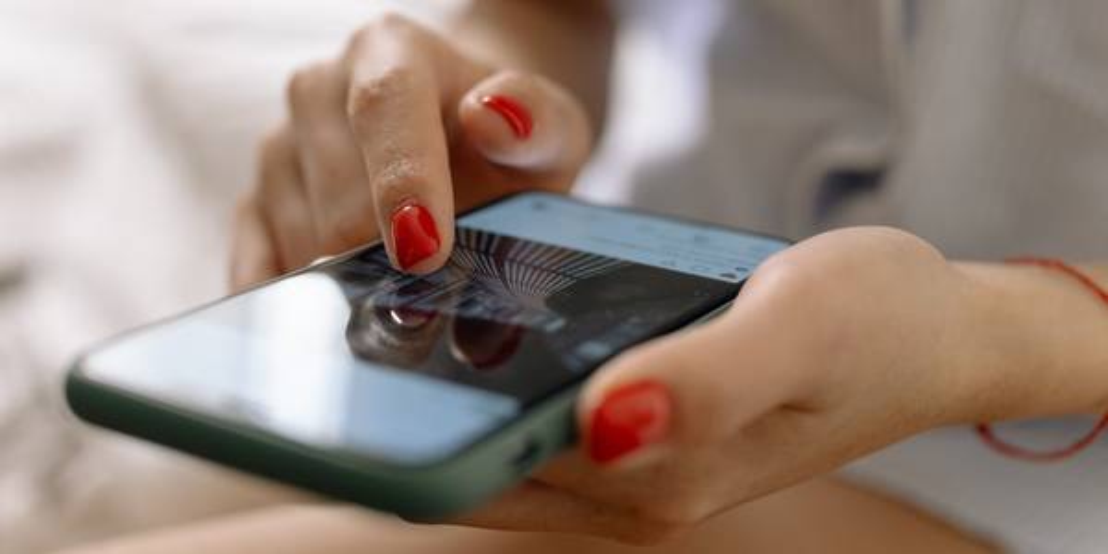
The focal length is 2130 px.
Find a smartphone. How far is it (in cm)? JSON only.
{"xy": [416, 353], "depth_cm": 42.7}
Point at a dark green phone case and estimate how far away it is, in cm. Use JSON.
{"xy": [342, 468], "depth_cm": 37.8}
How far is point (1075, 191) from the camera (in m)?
0.556
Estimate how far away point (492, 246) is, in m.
0.503
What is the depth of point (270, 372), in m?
0.418
